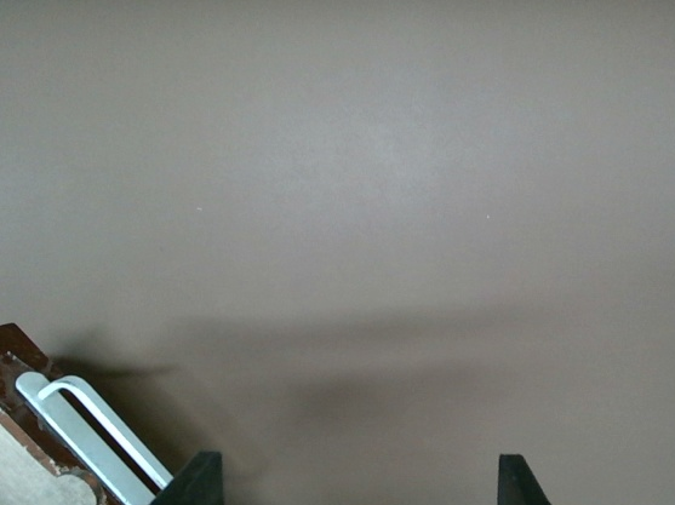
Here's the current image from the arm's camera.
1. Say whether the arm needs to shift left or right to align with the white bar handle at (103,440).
left
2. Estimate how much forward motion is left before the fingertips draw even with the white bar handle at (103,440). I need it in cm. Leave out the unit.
25.3
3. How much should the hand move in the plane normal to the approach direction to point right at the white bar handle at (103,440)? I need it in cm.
left by 25.4, then down by 13.3
